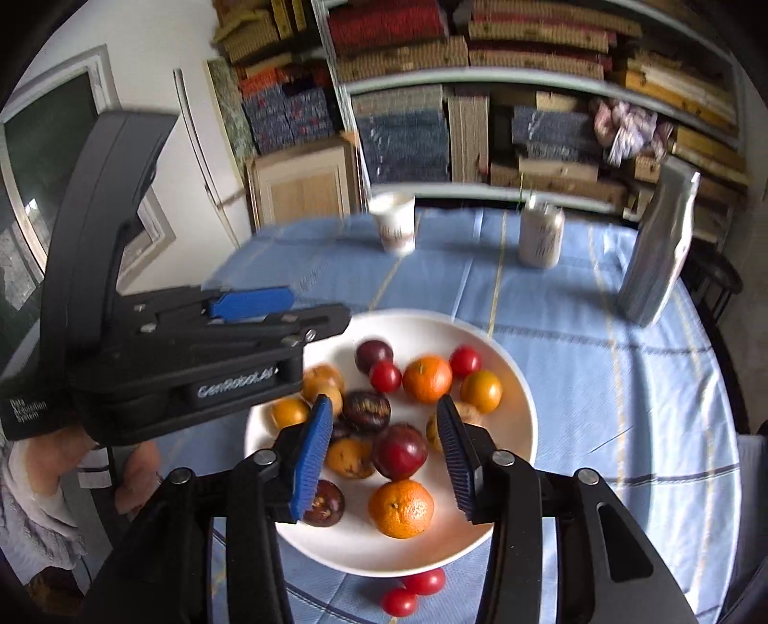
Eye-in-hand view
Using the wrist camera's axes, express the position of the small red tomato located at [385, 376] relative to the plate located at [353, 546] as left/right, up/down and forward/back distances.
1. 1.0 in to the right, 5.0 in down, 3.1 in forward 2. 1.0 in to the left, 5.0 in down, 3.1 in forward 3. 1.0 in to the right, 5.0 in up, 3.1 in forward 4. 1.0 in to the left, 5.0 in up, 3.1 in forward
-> 3. 1.0 in to the right, 5.0 in up, 3.1 in forward
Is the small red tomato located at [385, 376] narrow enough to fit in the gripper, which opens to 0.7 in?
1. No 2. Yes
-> 1. No
